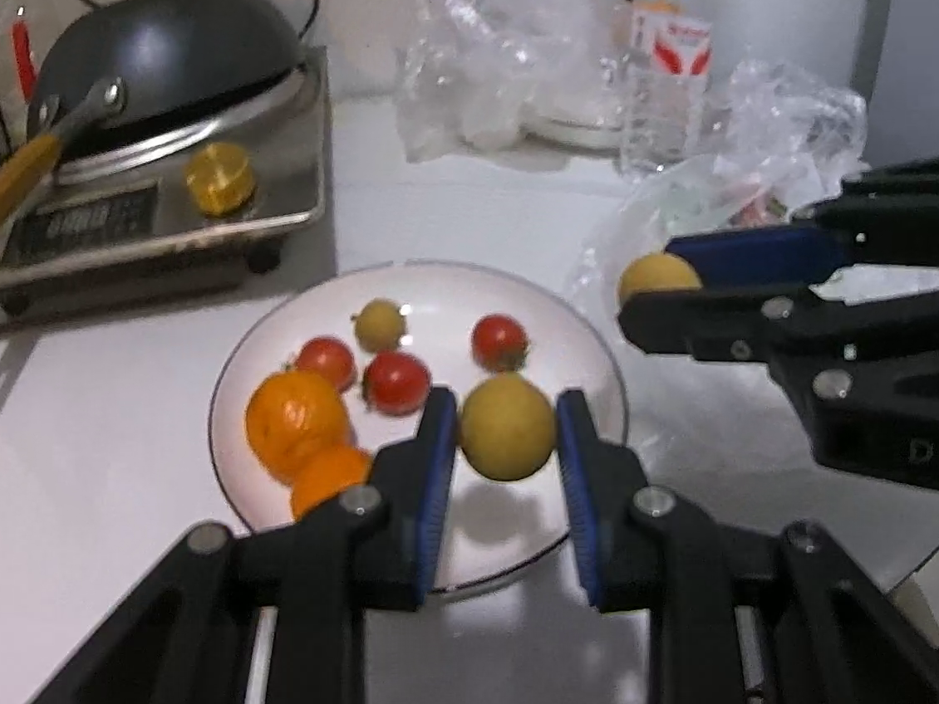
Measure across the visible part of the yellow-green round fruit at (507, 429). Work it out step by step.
Real span ≈ 2.6 cm
Edge pixels: (507, 373), (507, 481)
Apparent span = 481 - 373 = 108 px
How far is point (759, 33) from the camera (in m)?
0.726
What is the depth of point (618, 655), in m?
0.142
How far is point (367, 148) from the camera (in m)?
0.487
